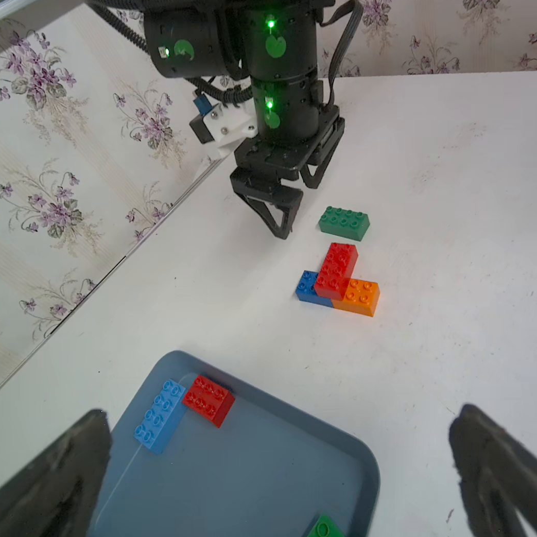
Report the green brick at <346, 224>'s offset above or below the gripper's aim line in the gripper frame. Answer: The up/down offset of the green brick at <346, 224> from the tool axis, in gripper coordinates, is 12.3 cm down.
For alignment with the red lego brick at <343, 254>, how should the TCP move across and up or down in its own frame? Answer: The sideways and vertical offset from the gripper's axis to the red lego brick at <343, 254> is 7.0 cm right and 12.6 cm down.
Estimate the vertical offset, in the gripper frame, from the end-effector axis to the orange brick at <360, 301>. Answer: The up/down move of the end effector in its own frame that lines it up with the orange brick at <360, 301> is 15.7 cm down.
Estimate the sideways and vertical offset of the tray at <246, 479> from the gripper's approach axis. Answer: In gripper coordinates, pointing the fingers straight at the tray at <246, 479> calls for a shift of 3.6 cm left and 26.2 cm down.
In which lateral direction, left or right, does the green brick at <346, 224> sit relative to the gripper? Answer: I'd say right.
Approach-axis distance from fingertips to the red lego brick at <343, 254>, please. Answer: The red lego brick at <343, 254>: 29.4 cm.
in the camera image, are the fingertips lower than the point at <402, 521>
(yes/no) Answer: No.
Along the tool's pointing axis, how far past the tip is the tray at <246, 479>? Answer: Still 13.1 cm.
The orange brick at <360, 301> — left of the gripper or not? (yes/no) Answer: No.
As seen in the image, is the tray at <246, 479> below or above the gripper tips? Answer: In the image, the tray at <246, 479> is below the gripper tips.
